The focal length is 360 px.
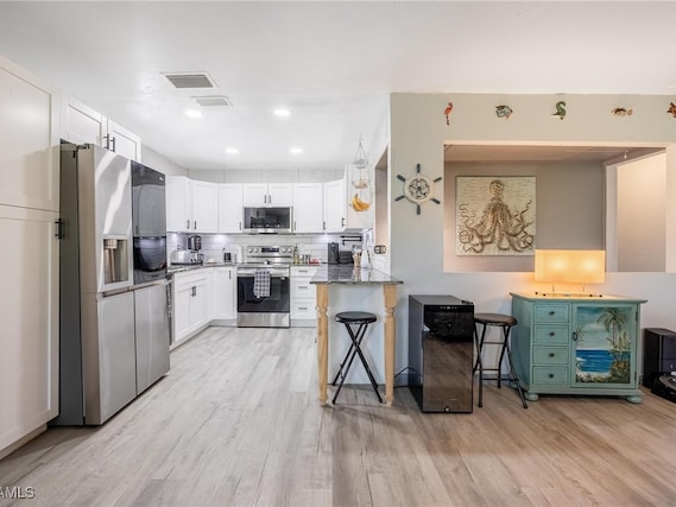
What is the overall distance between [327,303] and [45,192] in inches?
74.8

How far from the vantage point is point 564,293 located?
2.96 meters

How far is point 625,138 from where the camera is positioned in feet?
9.90

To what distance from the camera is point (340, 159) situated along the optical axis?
17.0ft

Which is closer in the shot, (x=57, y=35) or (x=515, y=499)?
(x=515, y=499)

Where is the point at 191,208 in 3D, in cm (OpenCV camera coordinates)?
(-219, -68, 529)

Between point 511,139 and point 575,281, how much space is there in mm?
1260

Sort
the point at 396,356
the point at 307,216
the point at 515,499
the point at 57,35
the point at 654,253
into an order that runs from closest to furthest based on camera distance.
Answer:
the point at 515,499
the point at 57,35
the point at 396,356
the point at 654,253
the point at 307,216

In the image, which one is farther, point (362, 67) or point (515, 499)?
point (362, 67)

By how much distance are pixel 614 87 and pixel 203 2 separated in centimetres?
307

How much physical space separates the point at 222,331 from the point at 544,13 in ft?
15.1

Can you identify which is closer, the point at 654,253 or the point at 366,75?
the point at 366,75

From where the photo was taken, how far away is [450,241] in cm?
463

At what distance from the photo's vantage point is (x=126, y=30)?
2096 mm

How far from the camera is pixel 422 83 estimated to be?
9.21ft

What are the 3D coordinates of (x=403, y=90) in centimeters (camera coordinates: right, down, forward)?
(53, -133, 293)

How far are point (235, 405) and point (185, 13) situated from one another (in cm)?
252

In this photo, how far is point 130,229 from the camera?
8.39ft

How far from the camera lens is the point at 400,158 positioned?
2.98 m

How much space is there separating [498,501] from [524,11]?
8.12 ft

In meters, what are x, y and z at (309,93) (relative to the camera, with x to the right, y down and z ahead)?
(-0.24, -1.33, 2.94)

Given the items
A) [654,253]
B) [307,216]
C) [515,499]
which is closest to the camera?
[515,499]

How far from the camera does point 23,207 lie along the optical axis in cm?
194
